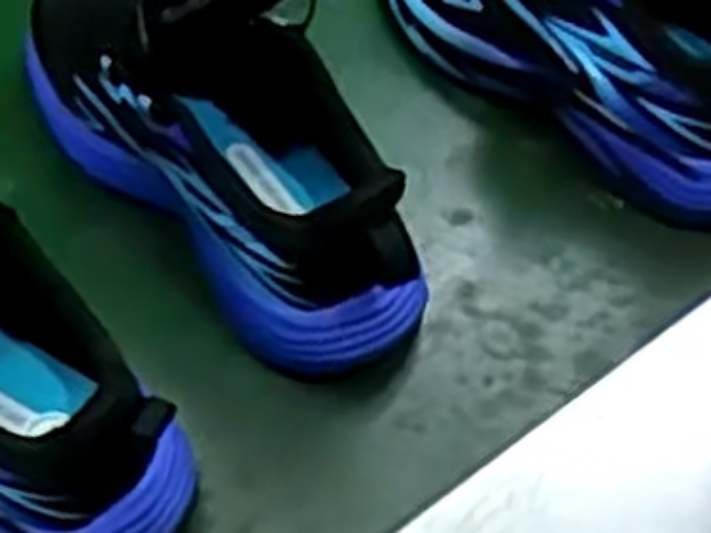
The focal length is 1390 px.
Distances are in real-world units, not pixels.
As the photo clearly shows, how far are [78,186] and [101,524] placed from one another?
0.17 metres

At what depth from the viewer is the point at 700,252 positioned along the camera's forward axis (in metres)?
0.55

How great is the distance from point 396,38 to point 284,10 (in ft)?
0.37

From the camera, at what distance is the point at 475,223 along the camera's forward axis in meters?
0.55

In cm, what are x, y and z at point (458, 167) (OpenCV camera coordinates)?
(4.1, -4.0, 56.3)

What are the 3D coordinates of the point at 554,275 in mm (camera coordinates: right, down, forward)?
(76, 3, 540)

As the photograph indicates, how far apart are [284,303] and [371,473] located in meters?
0.07

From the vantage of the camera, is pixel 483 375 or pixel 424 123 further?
pixel 424 123

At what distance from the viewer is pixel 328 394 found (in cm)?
51.4

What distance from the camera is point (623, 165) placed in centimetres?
54.3

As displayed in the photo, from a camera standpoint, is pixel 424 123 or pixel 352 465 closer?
pixel 352 465

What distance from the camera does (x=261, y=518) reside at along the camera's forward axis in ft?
1.59

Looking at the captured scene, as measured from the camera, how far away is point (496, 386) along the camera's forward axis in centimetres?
51.2

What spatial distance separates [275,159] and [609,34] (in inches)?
5.22

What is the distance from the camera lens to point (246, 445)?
0.50 meters

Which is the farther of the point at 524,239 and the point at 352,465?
the point at 524,239

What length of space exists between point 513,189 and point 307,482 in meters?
0.15

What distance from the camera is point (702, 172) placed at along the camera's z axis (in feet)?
1.74

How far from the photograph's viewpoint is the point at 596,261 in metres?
0.55
